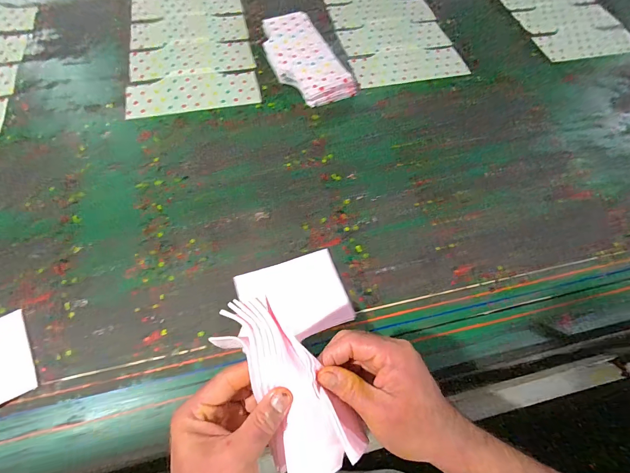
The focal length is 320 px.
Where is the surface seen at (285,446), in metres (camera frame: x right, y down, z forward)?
(-0.025, 0.176, 0.260)

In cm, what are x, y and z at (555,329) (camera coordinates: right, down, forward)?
(40.0, 15.6, 54.4)

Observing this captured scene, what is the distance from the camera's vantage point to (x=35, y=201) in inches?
21.62

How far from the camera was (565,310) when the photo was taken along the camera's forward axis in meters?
0.54

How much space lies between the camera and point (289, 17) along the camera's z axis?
32.86 inches

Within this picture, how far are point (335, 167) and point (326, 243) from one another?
17.6 cm

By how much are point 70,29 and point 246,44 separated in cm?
45.7

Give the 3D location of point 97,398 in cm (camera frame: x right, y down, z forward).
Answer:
(-29.5, 22.0, 41.0)

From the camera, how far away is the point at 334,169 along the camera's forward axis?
64.6cm

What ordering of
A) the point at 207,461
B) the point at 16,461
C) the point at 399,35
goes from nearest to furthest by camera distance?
the point at 207,461 < the point at 16,461 < the point at 399,35

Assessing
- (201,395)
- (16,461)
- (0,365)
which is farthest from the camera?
(0,365)

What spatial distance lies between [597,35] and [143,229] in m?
1.41

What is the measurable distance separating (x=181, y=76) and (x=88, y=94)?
0.21 metres

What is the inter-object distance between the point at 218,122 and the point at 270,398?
23.26 inches

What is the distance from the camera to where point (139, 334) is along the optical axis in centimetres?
45.8

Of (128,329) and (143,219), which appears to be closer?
(128,329)

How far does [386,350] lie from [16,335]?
20.49 inches

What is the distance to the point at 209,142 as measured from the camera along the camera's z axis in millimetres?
650

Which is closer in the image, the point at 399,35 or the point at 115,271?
the point at 115,271

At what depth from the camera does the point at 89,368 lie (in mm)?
433

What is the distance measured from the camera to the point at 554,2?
1059 millimetres

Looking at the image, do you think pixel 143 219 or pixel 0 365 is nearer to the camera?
pixel 0 365

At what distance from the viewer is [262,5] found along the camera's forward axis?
95.1cm
